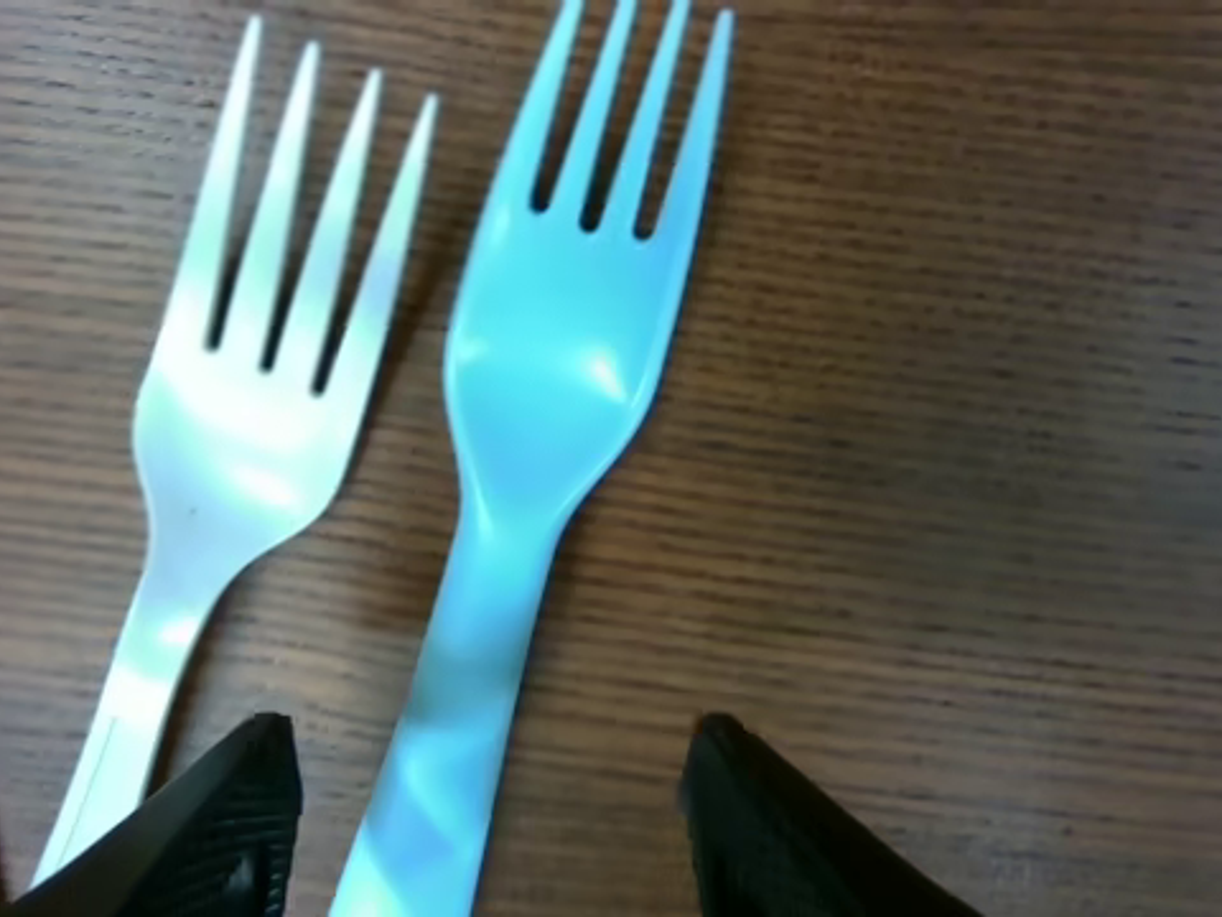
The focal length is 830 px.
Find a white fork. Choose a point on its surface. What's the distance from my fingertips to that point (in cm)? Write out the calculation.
Where the fingertips would meet: at (491, 754), depth ~ 9.5 cm
White fork: at (240, 434), depth ~ 10.4 cm
Forward = object depth - fingertip depth = 10.4 - 9.5 = 0.9 cm
Right of the fingertips ~ -3.2 cm
Down from the fingertips ~ -3.7 cm
Distance = sqrt(forward**2 + right**2 + down**2) = sqrt(0.9**2 + (-3.2)**2 + (-3.7)**2) = 5.0 cm
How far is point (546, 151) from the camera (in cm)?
9.5
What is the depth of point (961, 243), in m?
0.098
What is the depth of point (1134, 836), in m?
0.118
